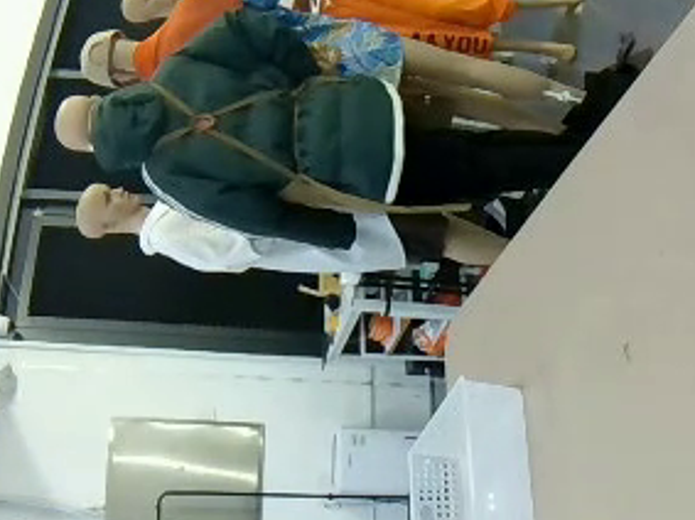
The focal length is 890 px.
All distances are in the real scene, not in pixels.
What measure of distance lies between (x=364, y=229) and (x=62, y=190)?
278.8cm

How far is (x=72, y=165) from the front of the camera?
4.861m

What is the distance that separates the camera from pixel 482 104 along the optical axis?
8.551 ft

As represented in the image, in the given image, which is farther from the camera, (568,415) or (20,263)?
(20,263)

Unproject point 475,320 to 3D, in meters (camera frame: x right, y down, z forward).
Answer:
(0.175, 0.082, 1.215)

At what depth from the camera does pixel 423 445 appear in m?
1.191

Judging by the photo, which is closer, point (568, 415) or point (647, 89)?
point (647, 89)

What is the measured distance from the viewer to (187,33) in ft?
7.938

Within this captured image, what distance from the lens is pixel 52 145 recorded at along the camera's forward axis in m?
4.887

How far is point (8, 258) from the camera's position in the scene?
4.604 metres

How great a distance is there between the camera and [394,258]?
2.736 meters

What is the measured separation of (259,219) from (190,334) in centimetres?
244.1

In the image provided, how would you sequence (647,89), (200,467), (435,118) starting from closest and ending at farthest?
(647,89) → (435,118) → (200,467)

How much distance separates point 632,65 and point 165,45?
1.390 m

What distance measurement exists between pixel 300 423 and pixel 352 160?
2550 millimetres

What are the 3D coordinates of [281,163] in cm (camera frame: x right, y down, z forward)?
(-16.7, -24.2, 220.7)

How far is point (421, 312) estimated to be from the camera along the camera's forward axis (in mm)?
3357
